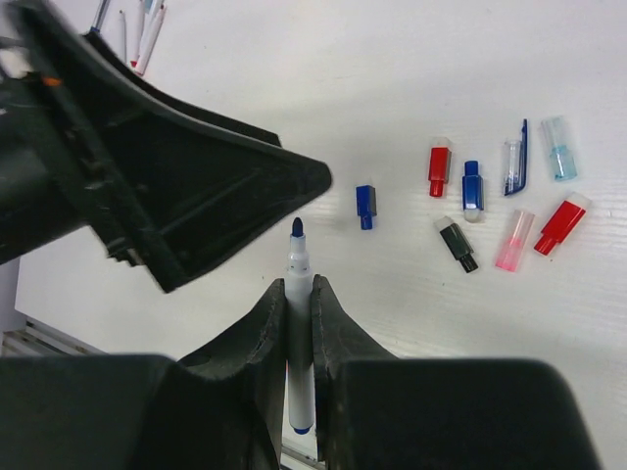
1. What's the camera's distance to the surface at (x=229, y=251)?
6.0 in
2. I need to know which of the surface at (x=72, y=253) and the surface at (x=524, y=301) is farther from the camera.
the surface at (x=72, y=253)
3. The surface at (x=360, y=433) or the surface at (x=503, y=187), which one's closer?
the surface at (x=360, y=433)
